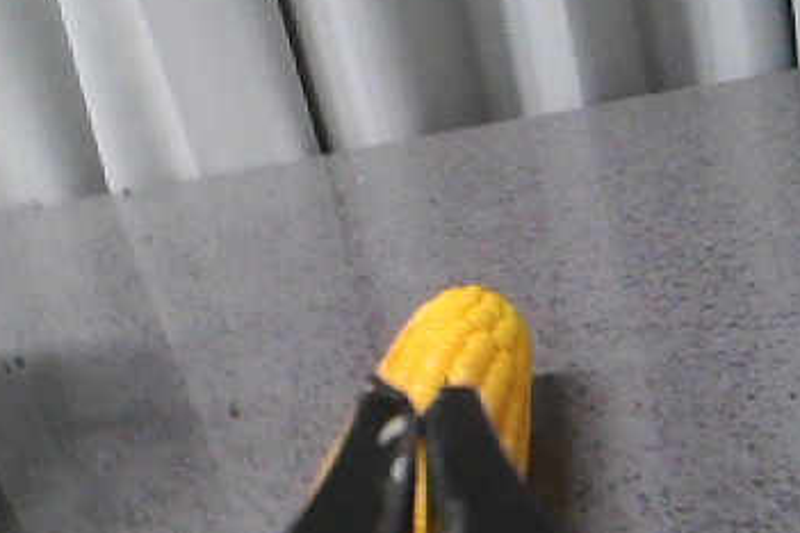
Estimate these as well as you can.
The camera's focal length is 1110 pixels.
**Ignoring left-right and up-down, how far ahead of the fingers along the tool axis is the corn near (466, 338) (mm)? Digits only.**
179

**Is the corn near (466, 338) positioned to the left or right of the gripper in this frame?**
right

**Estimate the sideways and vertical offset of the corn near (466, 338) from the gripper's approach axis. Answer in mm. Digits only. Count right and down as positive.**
(16, 87)

